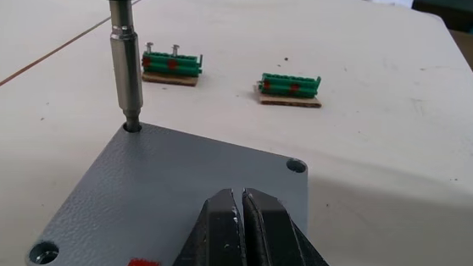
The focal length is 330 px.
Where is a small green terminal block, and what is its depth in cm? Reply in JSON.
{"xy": [282, 85], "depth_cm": 26.8}
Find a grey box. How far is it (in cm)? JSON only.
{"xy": [133, 207], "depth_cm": 10.7}
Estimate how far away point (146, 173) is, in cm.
11.8
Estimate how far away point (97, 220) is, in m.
0.102
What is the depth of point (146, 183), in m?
0.115
